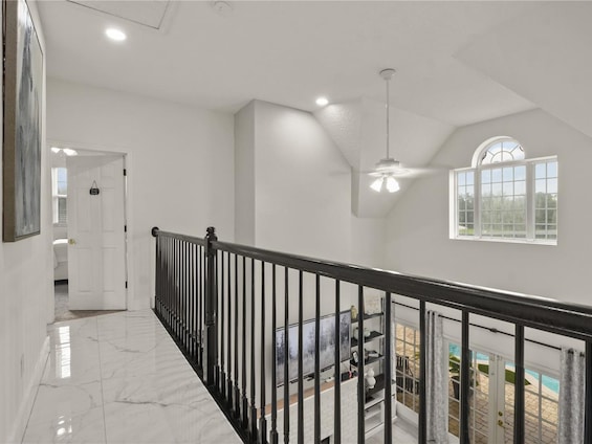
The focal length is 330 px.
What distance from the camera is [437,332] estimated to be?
527 cm

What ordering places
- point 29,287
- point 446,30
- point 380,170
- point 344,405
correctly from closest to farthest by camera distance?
point 29,287 → point 446,30 → point 380,170 → point 344,405

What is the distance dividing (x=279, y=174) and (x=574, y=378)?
432cm

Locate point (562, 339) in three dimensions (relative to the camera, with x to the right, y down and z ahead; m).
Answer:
(3.36, 1.49, 4.17)

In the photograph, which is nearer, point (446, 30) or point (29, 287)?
point (29, 287)

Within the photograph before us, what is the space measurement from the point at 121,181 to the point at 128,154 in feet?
1.13

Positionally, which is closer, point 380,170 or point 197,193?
point 380,170

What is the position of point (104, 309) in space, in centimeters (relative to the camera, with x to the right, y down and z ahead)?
(-230, 105, 400)

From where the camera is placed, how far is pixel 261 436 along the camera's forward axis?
1407 millimetres

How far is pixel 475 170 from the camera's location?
17.9 ft

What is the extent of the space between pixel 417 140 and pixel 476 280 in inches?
95.5

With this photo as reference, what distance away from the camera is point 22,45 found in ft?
5.56

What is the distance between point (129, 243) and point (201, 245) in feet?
7.72

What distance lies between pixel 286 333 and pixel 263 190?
3.39m

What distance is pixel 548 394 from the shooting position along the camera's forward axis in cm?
449

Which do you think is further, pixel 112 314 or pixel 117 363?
pixel 112 314

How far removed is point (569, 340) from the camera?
4.26m

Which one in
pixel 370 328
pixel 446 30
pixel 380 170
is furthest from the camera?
pixel 370 328

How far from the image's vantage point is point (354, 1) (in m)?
2.51

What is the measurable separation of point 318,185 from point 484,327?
3055 mm

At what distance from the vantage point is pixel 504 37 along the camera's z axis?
2835mm

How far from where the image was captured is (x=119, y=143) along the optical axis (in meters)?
4.03

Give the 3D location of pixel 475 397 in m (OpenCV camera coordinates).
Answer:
(2.84, 2.78, 5.24)
